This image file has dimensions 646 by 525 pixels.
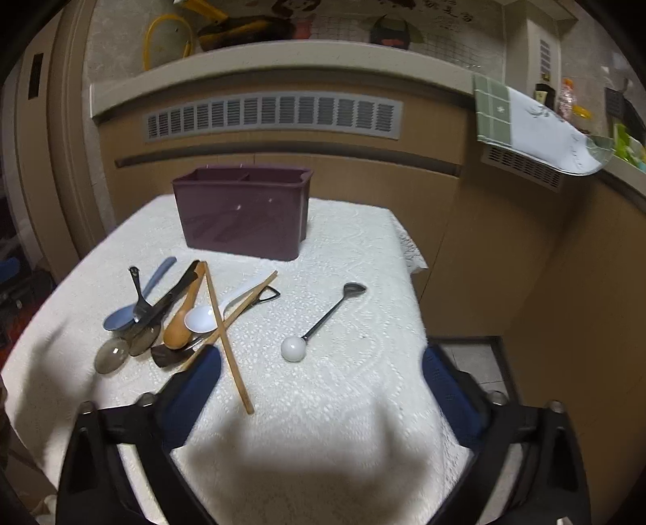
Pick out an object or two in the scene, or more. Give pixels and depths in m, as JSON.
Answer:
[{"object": "wooden spoon", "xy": [180, 329], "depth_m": 0.211}, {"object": "purple utensil bin", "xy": [244, 212], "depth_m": 0.288}, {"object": "white-clothed table", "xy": [343, 250], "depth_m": 0.353}, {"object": "white spoon", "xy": [202, 319], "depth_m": 0.227}, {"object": "blue spoon", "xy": [121, 317], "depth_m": 0.205}, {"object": "white-bowled metal spoon", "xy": [297, 347], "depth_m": 0.203}]

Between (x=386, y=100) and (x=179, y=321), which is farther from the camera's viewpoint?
(x=386, y=100)

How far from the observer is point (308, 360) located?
0.210m

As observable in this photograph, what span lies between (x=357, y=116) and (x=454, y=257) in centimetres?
40.7

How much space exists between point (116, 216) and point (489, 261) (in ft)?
3.633

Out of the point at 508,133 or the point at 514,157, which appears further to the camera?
the point at 514,157

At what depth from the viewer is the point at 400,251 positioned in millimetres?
369

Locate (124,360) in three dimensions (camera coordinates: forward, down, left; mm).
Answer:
(178, 86, 195)

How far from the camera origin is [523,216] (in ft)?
1.537

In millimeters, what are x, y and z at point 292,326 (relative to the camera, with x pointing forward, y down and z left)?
(240, 52, 29)

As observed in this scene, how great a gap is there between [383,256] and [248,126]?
37.3 cm

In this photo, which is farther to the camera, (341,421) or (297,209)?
(297,209)

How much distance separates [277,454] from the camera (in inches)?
5.54

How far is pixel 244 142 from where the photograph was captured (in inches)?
17.88

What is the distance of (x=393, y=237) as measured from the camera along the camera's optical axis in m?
0.400

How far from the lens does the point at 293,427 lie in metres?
0.159

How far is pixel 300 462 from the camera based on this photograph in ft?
0.451

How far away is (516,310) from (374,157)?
27.67 inches
